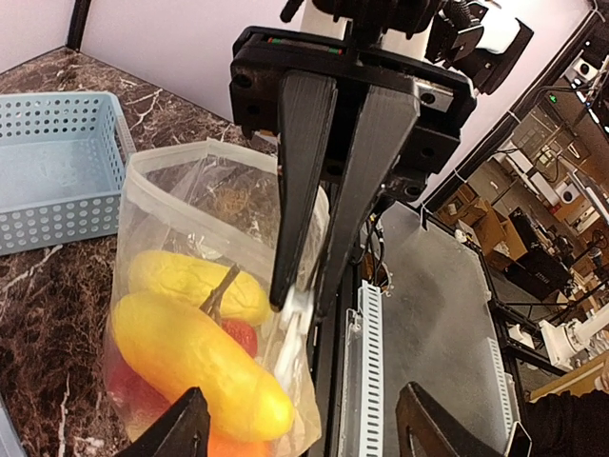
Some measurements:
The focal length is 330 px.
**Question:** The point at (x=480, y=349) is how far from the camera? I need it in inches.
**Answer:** 22.8 in

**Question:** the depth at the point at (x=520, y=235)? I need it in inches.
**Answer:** 111.6 in

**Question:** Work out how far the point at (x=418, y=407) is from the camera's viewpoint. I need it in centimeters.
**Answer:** 7.5 cm

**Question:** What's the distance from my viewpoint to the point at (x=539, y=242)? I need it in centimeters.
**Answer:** 263.3 cm

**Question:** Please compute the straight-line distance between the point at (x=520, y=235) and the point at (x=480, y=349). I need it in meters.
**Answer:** 2.986 m

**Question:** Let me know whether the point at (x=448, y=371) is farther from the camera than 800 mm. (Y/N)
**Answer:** N

